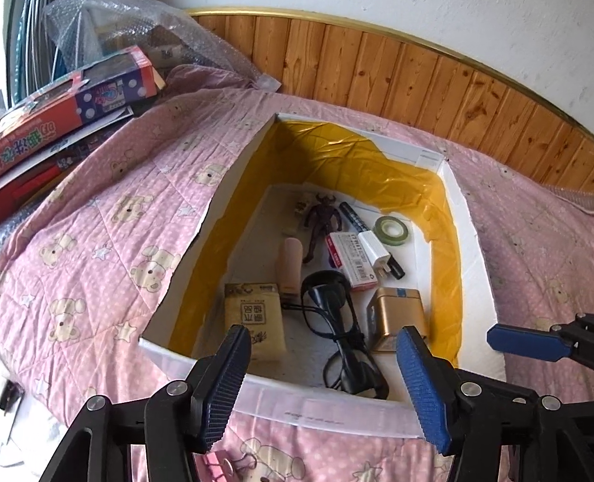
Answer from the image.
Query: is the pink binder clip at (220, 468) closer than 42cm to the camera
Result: yes
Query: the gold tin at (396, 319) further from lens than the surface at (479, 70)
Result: no
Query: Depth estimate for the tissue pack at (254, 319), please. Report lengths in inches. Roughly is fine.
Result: I'd say 10in.
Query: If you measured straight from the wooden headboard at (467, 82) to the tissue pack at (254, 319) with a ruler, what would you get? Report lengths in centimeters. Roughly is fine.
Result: The distance is about 69cm.
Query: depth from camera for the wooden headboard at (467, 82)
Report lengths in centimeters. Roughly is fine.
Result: Looks like 54cm.
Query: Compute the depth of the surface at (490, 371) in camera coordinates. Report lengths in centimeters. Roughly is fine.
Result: I'd say 15cm.
